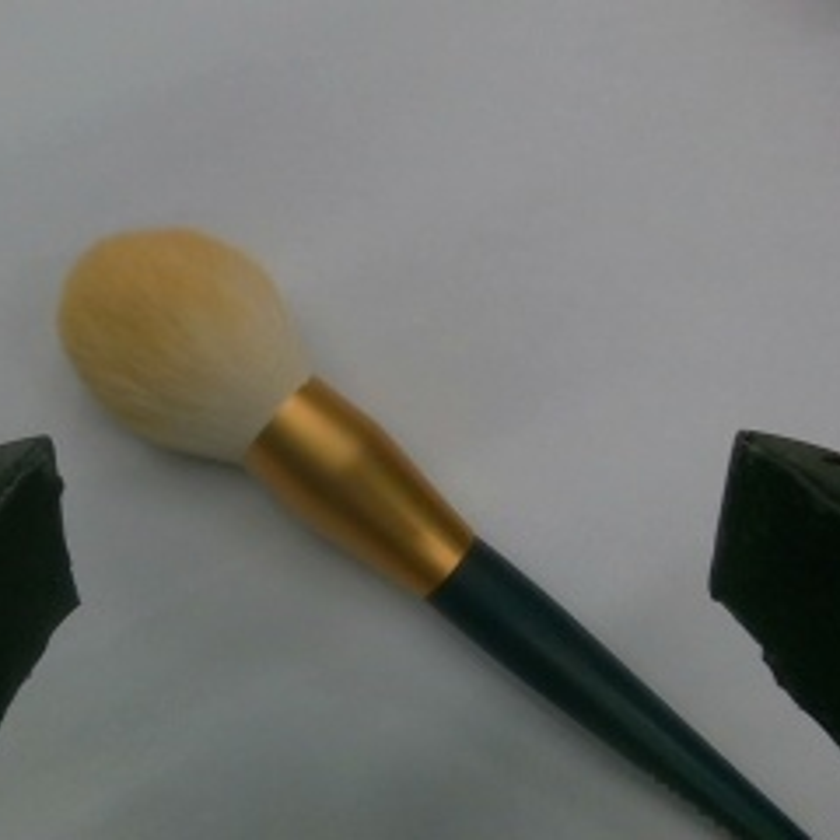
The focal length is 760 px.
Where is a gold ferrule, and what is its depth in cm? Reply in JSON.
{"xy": [334, 467], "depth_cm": 14.5}
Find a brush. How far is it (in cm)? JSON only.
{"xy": [176, 337], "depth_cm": 14.3}
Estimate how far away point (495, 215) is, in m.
0.20
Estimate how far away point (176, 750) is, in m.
0.15
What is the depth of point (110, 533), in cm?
16.4
